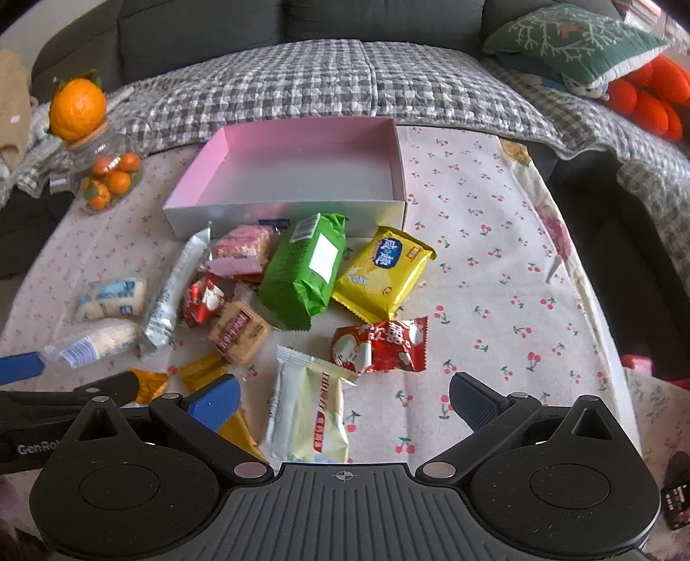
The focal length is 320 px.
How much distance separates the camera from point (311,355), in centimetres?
The camera is 24.0 centimetres from point (311,355).

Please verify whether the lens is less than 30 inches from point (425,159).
yes

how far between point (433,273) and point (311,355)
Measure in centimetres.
About 13.1 centimetres, straight-line.

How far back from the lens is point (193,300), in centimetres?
Maybe 23.3 centimetres.

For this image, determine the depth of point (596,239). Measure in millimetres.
Looks like 479 millimetres.

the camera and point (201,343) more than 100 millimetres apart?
yes

